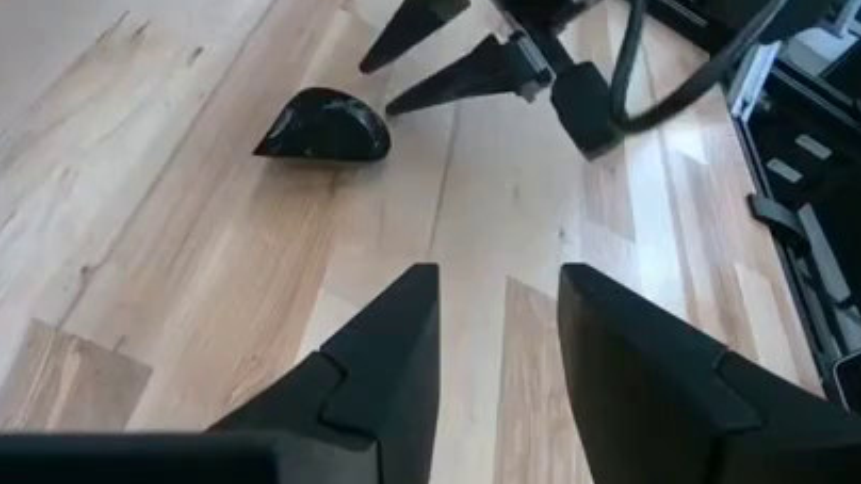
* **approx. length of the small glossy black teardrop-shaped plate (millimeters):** 53
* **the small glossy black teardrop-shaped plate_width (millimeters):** 34
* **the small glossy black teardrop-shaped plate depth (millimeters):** 316
